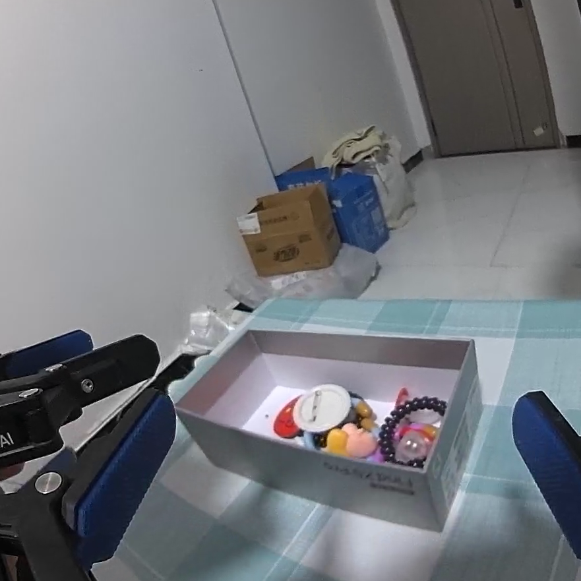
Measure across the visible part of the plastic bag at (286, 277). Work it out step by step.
Physical span ≈ 48.4 cm
Edges: (230, 282), (377, 269)
Span in the image = √((377 - 230)² + (282 - 269)²) = 148 px
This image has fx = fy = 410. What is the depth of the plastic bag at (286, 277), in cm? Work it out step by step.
Distance = focal length × physical span / span in the image = 410 × 48.4 / 148 = 134.1 cm
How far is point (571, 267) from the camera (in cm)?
107.8
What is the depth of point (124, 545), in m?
0.210
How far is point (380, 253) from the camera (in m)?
1.531
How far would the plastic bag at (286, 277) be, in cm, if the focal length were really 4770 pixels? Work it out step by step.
Distance = focal length × physical span / span in the image = 4770 × 48.4 / 148 = 1559.9 cm
